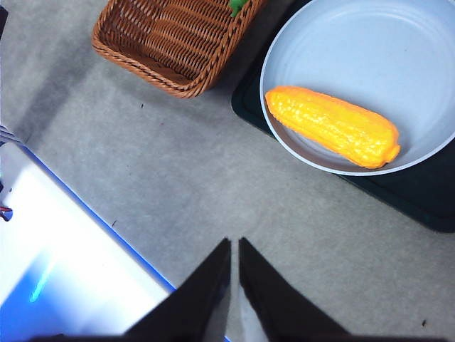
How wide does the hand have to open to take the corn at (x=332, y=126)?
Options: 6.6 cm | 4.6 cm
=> 4.6 cm
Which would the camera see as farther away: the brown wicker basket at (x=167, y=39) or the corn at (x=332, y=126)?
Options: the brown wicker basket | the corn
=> the brown wicker basket
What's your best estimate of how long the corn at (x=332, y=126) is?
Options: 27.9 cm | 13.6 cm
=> 13.6 cm
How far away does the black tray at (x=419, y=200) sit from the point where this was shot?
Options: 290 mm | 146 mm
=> 290 mm
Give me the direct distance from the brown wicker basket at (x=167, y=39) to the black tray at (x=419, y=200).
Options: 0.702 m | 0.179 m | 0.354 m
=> 0.354 m
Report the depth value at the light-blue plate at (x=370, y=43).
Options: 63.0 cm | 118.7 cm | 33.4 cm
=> 33.4 cm
